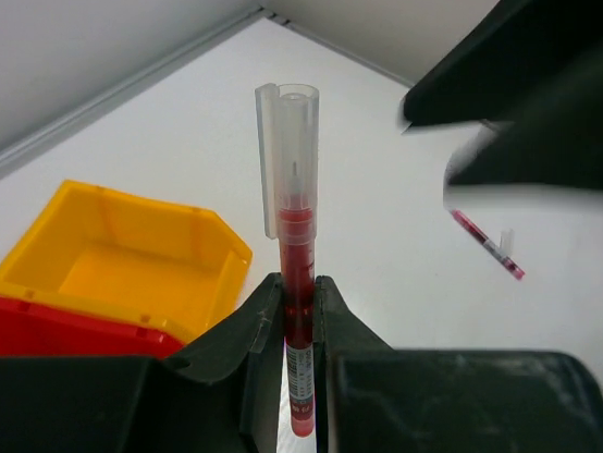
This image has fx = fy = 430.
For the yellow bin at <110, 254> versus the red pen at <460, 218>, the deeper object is the red pen.
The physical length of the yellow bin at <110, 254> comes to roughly 18.2cm.
